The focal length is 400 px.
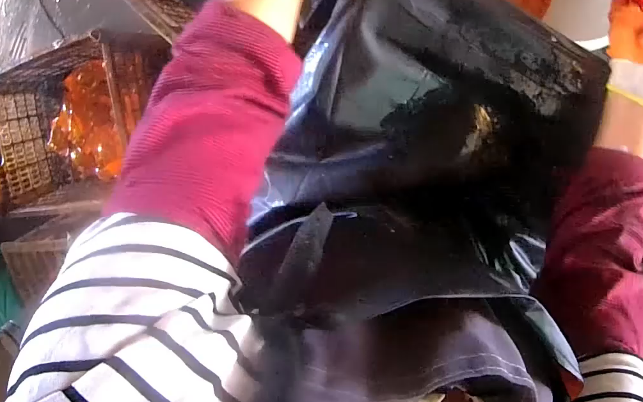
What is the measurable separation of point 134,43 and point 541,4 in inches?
29.93

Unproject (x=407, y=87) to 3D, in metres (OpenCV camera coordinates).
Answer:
(0.079, -0.103, 0.344)

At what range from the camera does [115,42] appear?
1.863 ft

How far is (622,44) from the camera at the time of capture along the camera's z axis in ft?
0.91

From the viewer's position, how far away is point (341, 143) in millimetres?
378

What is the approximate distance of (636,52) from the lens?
0.852ft

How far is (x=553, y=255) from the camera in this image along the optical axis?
30.0 cm

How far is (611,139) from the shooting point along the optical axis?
0.29 metres

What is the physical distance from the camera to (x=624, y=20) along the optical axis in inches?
10.81

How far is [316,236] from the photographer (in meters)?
0.21

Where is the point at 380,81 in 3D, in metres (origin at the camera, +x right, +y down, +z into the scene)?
(0.054, -0.107, 0.341)

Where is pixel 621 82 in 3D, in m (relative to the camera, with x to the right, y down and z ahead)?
(0.281, -0.097, 0.277)

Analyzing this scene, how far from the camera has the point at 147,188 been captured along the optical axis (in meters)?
0.20
